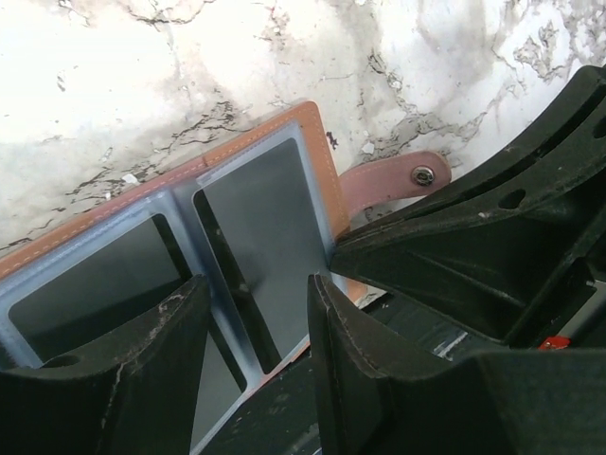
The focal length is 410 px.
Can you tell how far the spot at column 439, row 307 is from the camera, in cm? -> 18.1 cm
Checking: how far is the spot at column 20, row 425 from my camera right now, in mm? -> 45 mm
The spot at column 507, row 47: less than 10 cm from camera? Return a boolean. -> false
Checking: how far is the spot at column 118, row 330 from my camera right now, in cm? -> 9.0 cm
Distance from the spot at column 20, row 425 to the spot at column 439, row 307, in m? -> 0.165 m
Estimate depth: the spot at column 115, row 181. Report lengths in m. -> 0.131 m
